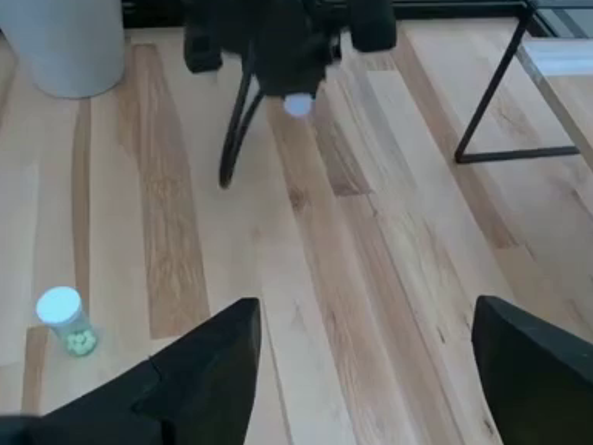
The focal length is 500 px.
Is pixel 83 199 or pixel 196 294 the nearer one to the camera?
pixel 196 294

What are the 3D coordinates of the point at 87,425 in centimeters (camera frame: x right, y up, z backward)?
(-1.8, -1.7, -4.3)

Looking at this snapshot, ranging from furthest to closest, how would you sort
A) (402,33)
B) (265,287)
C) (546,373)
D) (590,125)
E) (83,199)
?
(402,33) > (83,199) > (265,287) > (590,125) > (546,373)

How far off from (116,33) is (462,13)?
0.464 meters

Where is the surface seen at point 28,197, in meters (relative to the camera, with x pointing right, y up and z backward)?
(-0.234, 0.021, -0.448)

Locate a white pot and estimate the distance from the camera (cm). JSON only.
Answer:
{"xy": [56, 16], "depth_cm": 44.3}

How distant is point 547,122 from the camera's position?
0.582m

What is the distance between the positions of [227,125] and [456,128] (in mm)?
254

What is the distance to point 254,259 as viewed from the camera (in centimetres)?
43.1

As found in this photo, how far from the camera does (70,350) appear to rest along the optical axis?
366mm

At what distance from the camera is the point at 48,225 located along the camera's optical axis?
433 millimetres

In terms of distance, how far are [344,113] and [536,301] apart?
0.278 metres

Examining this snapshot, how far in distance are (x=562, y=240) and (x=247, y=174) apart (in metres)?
0.315

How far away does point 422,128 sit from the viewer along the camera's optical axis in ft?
1.811

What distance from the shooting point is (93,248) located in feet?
1.389

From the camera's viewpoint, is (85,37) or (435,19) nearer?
(85,37)

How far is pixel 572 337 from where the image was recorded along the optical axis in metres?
0.081

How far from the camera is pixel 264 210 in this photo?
464mm
